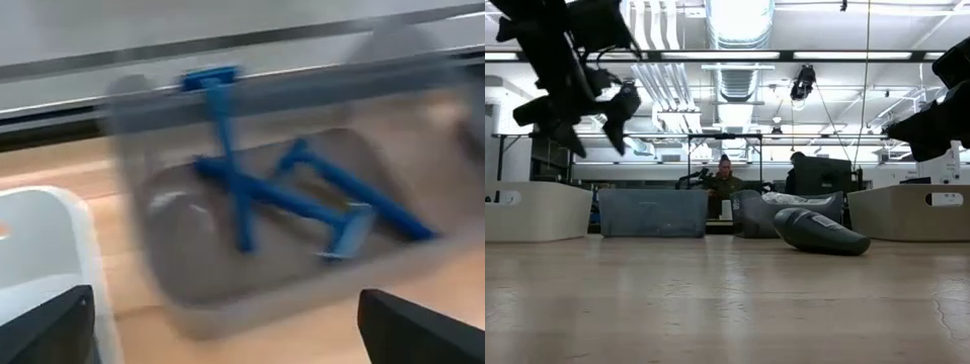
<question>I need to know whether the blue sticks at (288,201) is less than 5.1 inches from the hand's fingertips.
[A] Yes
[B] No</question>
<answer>B</answer>
